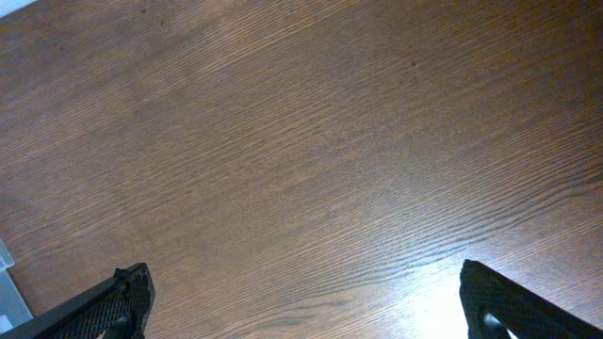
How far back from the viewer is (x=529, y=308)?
66 millimetres

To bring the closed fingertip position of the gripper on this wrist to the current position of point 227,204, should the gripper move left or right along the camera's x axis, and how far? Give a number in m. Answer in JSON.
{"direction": "left", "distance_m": 0.074}

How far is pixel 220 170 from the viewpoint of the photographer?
317 mm

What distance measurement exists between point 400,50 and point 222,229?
10.26 inches

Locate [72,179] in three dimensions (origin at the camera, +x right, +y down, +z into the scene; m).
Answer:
(-0.241, 0.012, 0.322)

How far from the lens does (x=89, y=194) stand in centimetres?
32.1

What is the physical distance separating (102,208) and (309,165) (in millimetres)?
224

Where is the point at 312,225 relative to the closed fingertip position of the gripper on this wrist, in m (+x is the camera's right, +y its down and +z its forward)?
(0.014, 0.024, 0.220)

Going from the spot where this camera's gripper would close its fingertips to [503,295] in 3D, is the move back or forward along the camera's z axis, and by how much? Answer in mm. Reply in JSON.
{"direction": "back", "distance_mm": 22}

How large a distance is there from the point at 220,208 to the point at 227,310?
0.349ft

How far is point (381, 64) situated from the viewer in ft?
1.03

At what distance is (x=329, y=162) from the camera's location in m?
0.31

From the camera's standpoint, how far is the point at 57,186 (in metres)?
0.32

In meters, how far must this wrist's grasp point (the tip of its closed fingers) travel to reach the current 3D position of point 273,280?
0.24

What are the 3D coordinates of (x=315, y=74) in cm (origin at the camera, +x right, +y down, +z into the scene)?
(1.7, -9.6, 31.5)

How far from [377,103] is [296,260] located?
7.16 inches

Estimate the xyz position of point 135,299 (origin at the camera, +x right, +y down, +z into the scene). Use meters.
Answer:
(-0.047, 0.038, 0.088)

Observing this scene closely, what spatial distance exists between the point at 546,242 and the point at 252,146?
317 millimetres

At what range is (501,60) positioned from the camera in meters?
0.31

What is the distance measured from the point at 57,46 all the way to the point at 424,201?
0.42 m

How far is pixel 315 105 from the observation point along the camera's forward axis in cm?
31.5

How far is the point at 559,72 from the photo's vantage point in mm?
308
